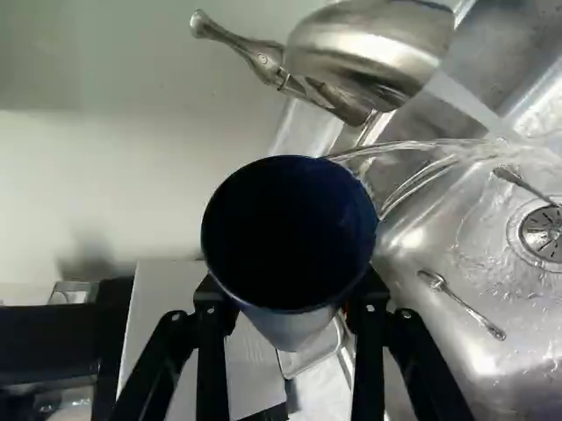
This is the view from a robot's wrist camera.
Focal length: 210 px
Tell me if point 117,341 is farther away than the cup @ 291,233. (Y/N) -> Y
